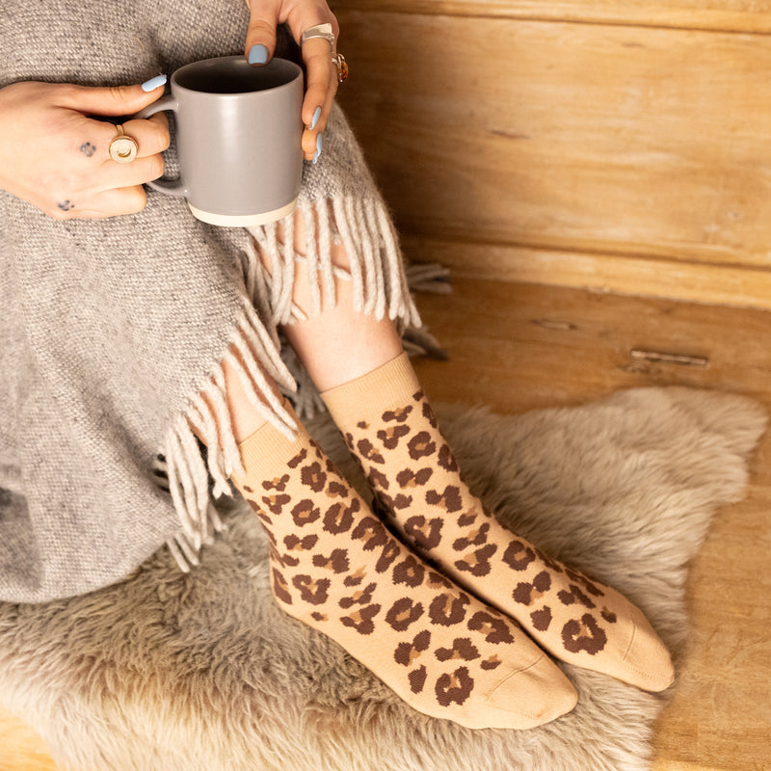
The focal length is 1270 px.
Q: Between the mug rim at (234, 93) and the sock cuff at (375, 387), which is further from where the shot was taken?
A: The sock cuff is farther.
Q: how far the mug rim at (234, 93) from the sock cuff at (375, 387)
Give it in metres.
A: Close to 0.256 m.
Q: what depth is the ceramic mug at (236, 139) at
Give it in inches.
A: I'd estimate 30.6 in.
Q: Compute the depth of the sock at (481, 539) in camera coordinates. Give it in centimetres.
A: Roughly 96.4 cm from the viewpoint.
